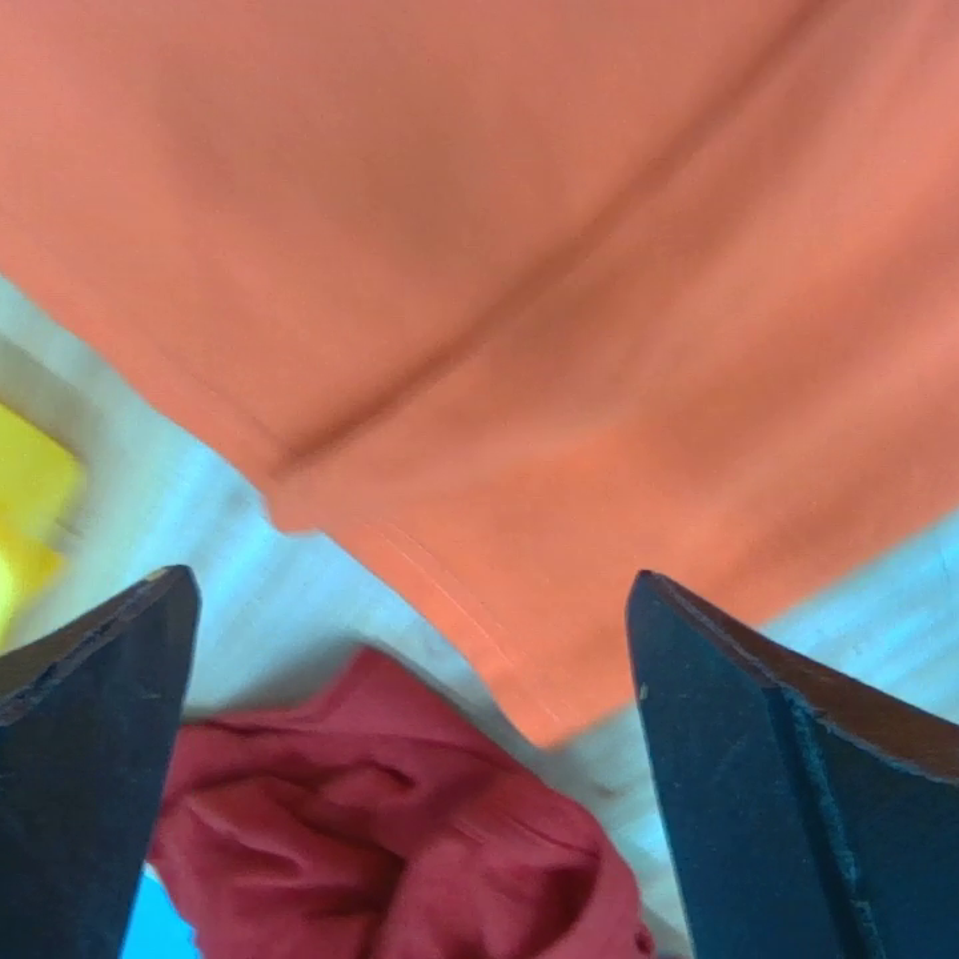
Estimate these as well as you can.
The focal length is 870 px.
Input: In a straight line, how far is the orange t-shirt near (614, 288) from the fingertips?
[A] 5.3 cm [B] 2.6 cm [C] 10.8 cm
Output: C
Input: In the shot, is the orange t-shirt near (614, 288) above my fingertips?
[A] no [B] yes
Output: B
